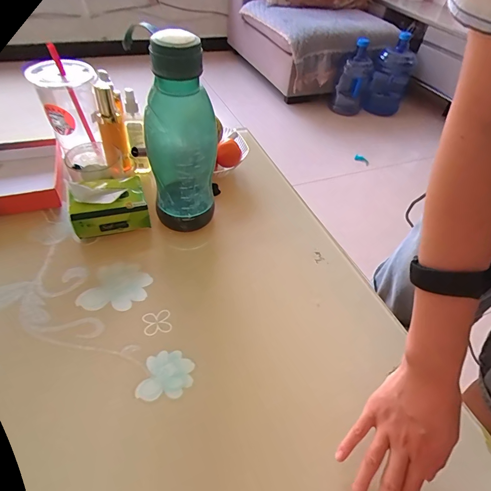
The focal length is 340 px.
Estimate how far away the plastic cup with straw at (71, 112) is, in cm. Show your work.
Edge pixels: (47, 45), (106, 176)
Real size ≈ 26.2 cm
Size in pixels = √((106 − 47)² + (176 − 45)²) = 144 px
Depth = focal length × real size ÷ size in pixels = 340 × 26.2 ÷ 144 = 61.9 cm
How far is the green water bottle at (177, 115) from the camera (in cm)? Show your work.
Edge pixels: (150, 24), (192, 231)
Real size ≈ 30.5 cm
Size in pixels = √((192 − 150)² + (231 − 24)²) = 211 px
Depth = focal length × real size ÷ size in pixels = 340 × 30.5 ÷ 211 = 49.1 cm
